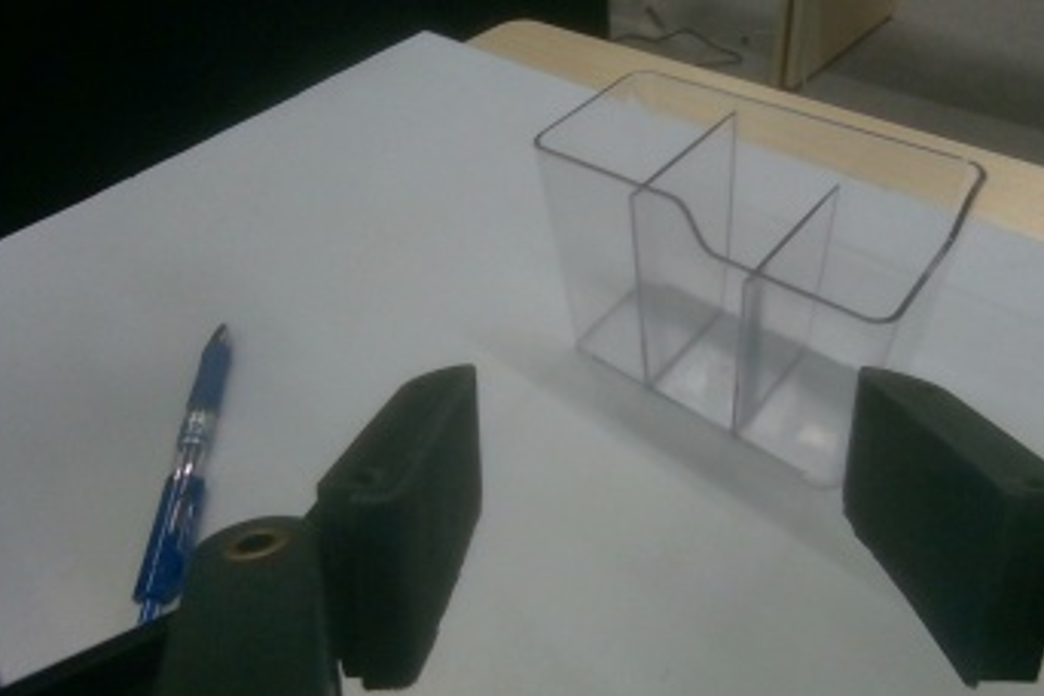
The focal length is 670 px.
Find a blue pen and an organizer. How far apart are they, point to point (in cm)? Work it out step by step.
Blue pen: at (169, 541), depth ≈ 23.9 cm
Organizer: at (755, 221), depth ≈ 25.2 cm
Gap in the image plane ≈ 24.6 cm
Depth gap = 25.2 - 23.9 = 1.3 cm
Total distance = sqrt(gap in the image plane^2 + depth gap^2) = sqrt(24.6^2 + 1.3^2) = 24.6 cm
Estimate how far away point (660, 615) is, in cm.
21.4
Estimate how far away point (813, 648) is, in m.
0.203
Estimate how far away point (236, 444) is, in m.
0.277
